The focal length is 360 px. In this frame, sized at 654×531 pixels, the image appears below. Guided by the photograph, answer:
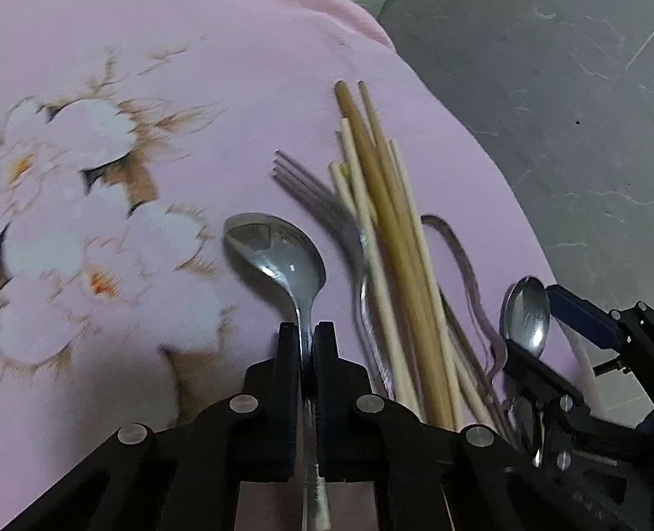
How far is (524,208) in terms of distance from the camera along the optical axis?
2.316ft

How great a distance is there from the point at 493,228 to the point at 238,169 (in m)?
0.150

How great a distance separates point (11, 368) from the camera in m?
0.083

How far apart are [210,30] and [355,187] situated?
0.525 feet

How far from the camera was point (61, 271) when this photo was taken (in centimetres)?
10.4

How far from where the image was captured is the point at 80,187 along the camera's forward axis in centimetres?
12.1

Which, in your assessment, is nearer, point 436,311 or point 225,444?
point 225,444

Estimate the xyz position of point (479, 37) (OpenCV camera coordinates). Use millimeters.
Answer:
(355, -501, 632)

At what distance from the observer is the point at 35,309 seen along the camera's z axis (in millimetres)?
94

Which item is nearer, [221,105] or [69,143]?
[69,143]

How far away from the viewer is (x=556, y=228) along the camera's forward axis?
2.150 feet

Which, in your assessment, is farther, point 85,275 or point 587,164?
point 587,164

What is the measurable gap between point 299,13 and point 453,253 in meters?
0.230

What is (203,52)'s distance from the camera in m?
0.188

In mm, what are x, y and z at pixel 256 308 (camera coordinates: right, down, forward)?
(-26, 16, 132)

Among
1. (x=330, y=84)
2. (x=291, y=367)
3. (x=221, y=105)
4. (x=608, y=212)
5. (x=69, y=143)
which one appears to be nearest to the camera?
(x=291, y=367)

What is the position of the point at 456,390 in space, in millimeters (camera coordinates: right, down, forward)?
(53, 51, 133)

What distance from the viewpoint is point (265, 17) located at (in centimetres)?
22.7

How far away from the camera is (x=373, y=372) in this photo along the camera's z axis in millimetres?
136

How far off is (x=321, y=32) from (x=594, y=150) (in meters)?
0.604

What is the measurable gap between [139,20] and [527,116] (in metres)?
0.727

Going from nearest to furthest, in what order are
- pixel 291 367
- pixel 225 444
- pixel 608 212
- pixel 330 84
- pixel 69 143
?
pixel 225 444 < pixel 291 367 < pixel 69 143 < pixel 330 84 < pixel 608 212

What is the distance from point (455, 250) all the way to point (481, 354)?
0.180ft
